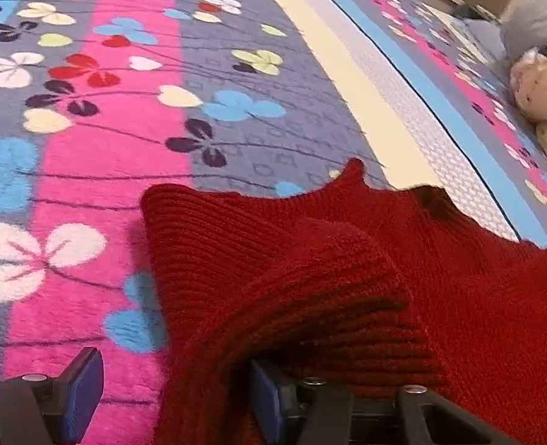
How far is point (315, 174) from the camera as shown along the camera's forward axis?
0.414 m

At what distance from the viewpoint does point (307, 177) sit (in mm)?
404

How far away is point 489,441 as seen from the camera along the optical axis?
73 mm

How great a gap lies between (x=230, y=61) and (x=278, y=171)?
20.3cm

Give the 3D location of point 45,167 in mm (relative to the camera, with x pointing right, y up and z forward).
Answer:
(-157, 41, 288)

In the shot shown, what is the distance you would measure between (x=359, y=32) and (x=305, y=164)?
0.578m

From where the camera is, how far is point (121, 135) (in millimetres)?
347

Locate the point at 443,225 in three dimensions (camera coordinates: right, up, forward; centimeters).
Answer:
(15.7, -0.1, 39.9)

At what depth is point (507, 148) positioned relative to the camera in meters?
0.790

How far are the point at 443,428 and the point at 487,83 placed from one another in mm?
1242

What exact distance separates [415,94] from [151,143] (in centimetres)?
52.1

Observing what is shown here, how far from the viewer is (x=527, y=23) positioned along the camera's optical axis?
1.058 meters

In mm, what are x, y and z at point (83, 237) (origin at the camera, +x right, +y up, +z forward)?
(-115, -9, 262)

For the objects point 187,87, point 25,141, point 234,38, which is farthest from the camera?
point 234,38

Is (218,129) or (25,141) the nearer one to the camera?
(25,141)

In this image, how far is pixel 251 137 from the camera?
0.415 m

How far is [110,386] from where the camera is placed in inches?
8.07

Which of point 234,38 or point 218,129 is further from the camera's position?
point 234,38

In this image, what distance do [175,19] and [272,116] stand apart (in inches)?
9.03

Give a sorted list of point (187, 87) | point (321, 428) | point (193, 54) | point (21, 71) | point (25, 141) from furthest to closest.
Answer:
point (193, 54) → point (187, 87) → point (21, 71) → point (25, 141) → point (321, 428)

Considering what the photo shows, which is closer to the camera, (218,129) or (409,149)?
(218,129)

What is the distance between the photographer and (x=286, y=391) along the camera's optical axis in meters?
0.100

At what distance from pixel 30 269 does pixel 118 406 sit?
94 millimetres
